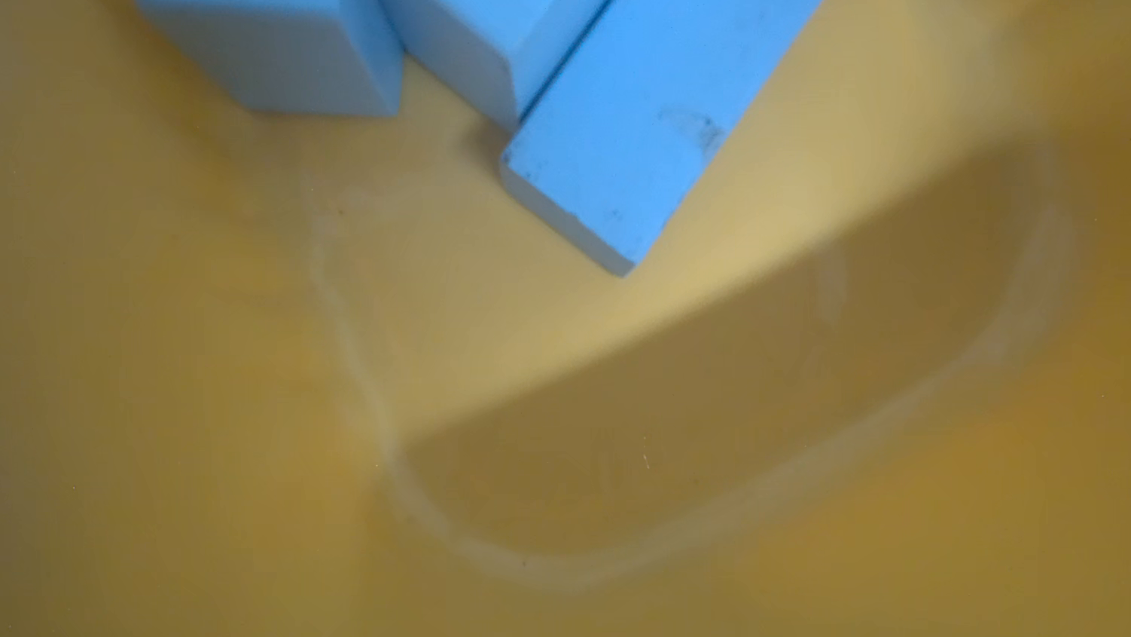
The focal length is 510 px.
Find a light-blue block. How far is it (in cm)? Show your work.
Location: (635, 115)
Endpoints: (596, 24), (735, 124)
Apparent size = sqrt((735 - 596)^2 + (124 - 24)^2) = 171 px
True size ≈ 2.8 cm
Depth = focal length * true size / apparent size = 510 * 2.8 / 171 = 8.4 cm
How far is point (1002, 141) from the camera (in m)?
0.101
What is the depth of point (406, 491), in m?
0.094
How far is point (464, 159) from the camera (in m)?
0.099
